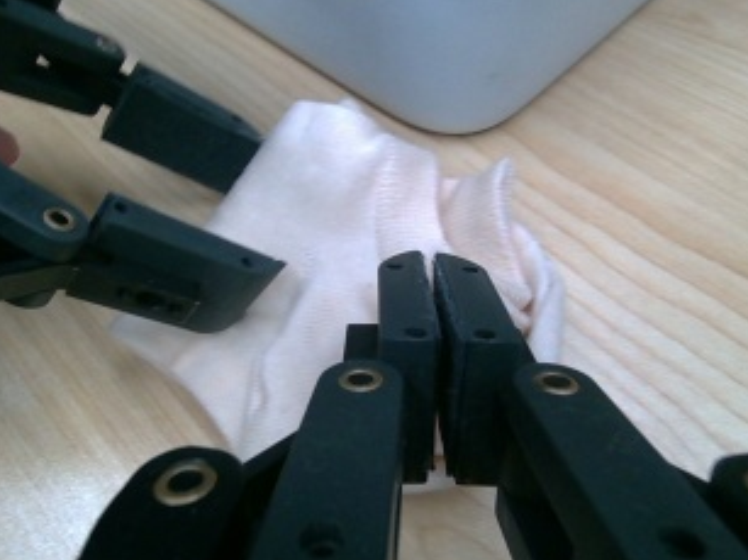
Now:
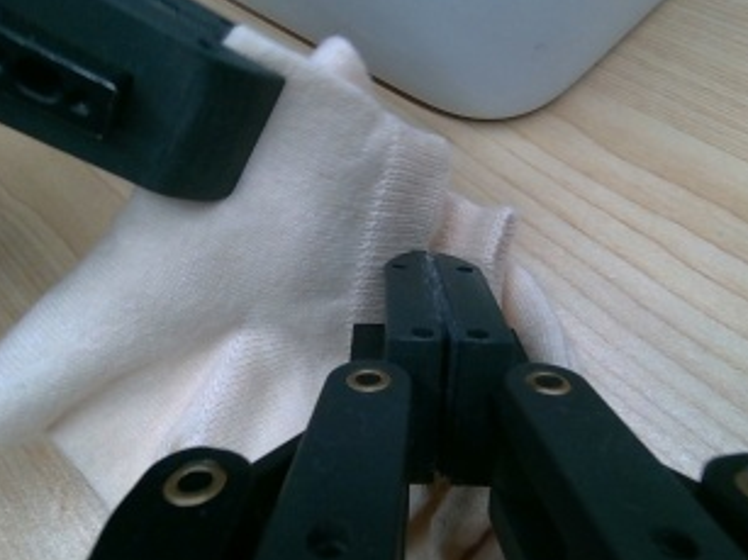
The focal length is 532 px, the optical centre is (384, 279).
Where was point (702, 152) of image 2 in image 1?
[625, 171]
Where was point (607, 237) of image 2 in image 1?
[543, 237]
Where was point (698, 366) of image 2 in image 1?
[608, 343]
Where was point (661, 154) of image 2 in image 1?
[591, 171]
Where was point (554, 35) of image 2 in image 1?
[505, 67]
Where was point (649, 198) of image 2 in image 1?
[579, 207]
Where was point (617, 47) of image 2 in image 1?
[561, 77]
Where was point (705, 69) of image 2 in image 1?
[632, 101]
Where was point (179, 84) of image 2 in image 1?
moved
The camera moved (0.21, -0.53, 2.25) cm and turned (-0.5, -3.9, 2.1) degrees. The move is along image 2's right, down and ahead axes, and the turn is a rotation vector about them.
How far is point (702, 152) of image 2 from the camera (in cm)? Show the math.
In image 1: (625, 171)
Lens distortion: small
With the camera's turn undone = (625, 171) rotated by (0.5, 3.9, -2.1) degrees = (666, 153)
Parallax in x = 666 - 702 = -36 px
Pixels from centre = 666 - 384 = 282 px
Depth = (focal length × move right - pixels from centre × move ahead) / parallax = (532 × 0.21 - 282 × 2.25) / (-36) = (111.72 - 634.5) / (-36) = -522.78 / (-36) = 14.5 cm
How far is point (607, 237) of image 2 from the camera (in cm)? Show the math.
In image 1: (543, 237)
Lens distortion: small
With the camera's turn undone = (543, 237) rotated by (0.5, 3.9, -2.1) degrees = (582, 225)
Parallax in x = 582 - 607 = -25 px
Pixels from centre = 582 - 384 = 198 px
Depth = (focal length × move right - pixels from centre × move ahead) / parallax = (532 × 0.21 - 198 × 2.25) / (-25) = (111.72 - 445.5) / (-25) = -333.78 / (-25) = 13.4 cm
